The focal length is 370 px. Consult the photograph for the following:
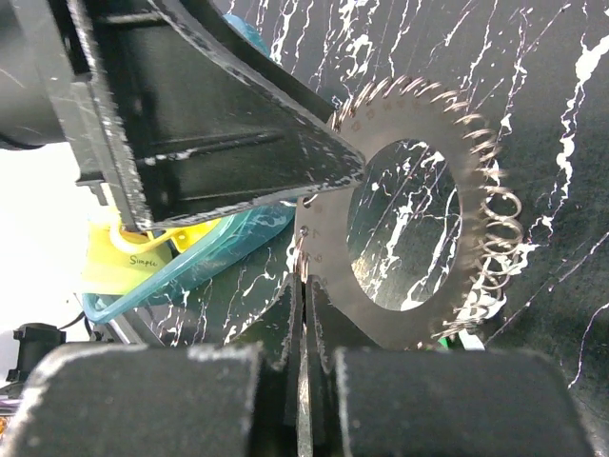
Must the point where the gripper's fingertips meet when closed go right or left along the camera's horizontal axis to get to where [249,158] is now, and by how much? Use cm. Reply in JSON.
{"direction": "left", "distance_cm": 1.8}

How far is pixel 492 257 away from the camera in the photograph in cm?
22.8

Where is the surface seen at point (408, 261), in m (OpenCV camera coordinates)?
(0.072, 0.021, 0.268)

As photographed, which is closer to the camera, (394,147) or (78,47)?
(78,47)

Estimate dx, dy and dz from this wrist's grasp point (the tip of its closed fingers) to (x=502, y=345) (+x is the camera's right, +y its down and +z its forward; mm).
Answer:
(116, 46, 67)

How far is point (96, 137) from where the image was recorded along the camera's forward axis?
11.9 centimetres

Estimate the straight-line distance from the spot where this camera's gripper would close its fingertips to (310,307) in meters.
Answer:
0.042

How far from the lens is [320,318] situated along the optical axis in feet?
0.316

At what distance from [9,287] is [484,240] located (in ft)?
2.755

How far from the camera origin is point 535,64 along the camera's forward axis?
0.772 feet

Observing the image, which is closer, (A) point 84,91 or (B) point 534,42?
(A) point 84,91

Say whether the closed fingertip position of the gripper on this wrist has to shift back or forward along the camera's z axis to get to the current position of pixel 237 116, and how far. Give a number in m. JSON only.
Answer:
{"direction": "back", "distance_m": 0.027}

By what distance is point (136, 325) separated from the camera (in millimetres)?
543

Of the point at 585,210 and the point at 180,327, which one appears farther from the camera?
the point at 180,327

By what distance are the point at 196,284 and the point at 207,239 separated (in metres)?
0.153

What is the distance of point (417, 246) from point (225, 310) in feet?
0.745

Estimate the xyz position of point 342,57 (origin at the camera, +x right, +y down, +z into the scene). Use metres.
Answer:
(0.033, -0.169, 0.359)

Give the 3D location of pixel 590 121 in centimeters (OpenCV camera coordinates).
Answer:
(16.0, -6.3, 20.9)

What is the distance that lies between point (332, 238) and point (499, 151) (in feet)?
0.511

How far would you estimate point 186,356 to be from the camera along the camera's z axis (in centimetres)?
3.4

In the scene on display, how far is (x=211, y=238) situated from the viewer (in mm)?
297

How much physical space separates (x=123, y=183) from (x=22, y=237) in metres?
0.757

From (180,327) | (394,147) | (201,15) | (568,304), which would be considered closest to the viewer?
(201,15)

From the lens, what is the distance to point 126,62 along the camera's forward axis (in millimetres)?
109

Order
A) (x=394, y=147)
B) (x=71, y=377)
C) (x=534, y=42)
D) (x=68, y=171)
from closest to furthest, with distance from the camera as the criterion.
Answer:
(x=71, y=377) < (x=534, y=42) < (x=394, y=147) < (x=68, y=171)

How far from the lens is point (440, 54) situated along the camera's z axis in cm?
28.5

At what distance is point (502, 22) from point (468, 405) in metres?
0.302
